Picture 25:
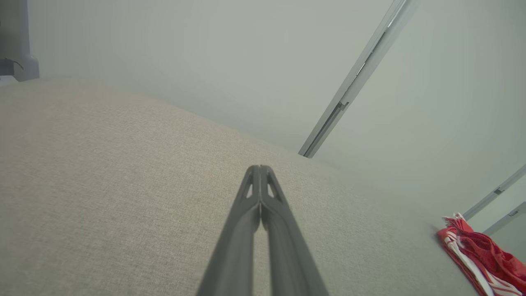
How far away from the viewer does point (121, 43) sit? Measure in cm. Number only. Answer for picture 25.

58

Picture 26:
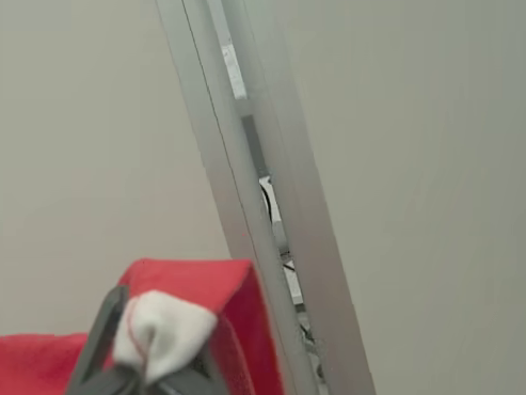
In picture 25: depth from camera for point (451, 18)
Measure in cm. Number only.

62

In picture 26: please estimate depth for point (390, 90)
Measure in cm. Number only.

42

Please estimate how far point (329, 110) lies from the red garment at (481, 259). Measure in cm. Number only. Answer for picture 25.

57

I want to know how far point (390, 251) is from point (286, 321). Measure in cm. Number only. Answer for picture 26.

10

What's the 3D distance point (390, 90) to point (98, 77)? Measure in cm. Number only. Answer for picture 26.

23

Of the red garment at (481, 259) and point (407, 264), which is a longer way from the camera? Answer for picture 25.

red garment at (481, 259)

